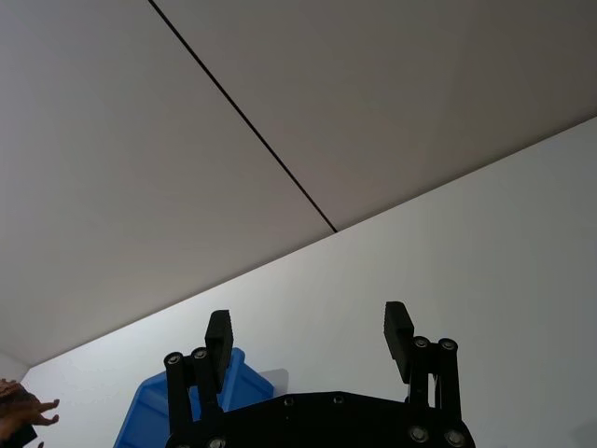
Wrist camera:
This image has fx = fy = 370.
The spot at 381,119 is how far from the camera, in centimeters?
Roughly 46.5 centimeters from the viewpoint.
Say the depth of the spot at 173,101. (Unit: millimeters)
477 millimeters from the camera.
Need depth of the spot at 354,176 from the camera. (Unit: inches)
Around 20.7 inches.
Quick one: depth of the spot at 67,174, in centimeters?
Maybe 57.5 centimeters.
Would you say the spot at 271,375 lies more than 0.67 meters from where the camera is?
No
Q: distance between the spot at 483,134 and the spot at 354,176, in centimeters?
Just about 17.3 centimeters.
